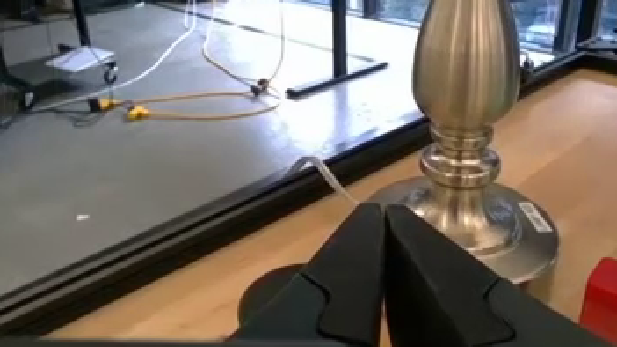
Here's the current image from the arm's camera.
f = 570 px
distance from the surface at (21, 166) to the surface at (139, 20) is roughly 256 cm
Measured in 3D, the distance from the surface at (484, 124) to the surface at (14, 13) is 401 cm.
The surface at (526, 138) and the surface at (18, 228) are 192 cm apart.
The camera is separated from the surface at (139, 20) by 465 cm.
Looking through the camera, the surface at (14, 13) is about 364 cm away.
